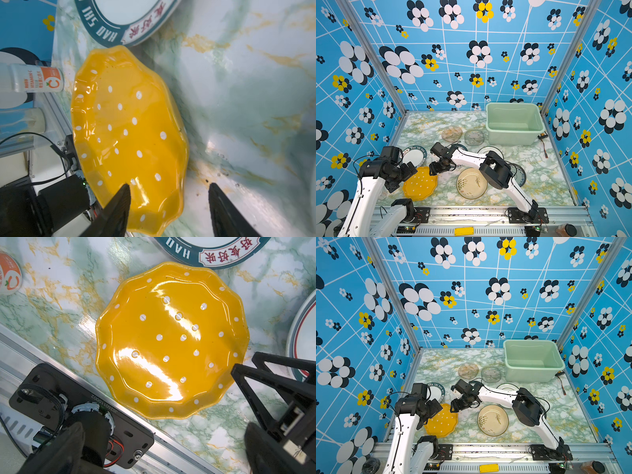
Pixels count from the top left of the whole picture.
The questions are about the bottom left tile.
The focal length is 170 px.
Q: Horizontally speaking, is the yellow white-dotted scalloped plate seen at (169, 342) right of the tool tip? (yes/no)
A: Yes.
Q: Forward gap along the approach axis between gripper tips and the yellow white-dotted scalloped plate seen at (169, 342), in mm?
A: 139
